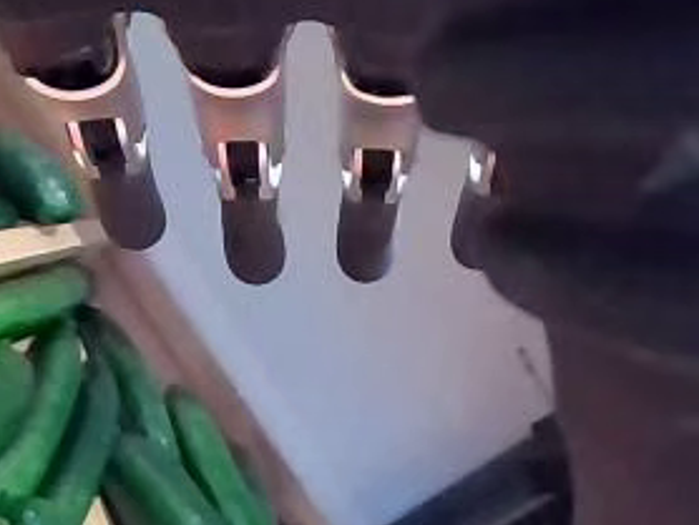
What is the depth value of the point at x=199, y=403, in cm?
57.7 cm.
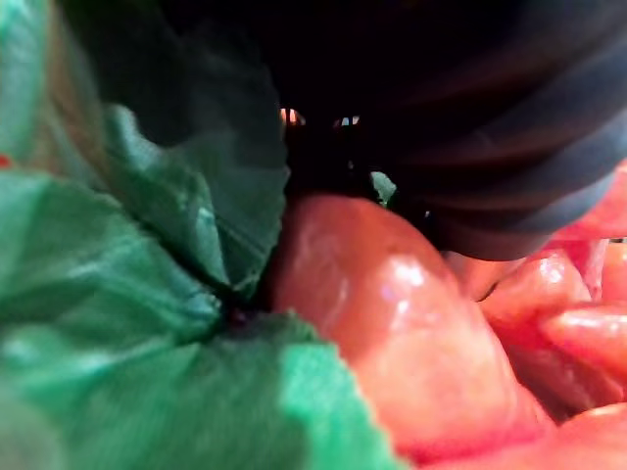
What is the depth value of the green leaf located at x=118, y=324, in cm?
4.1 cm.
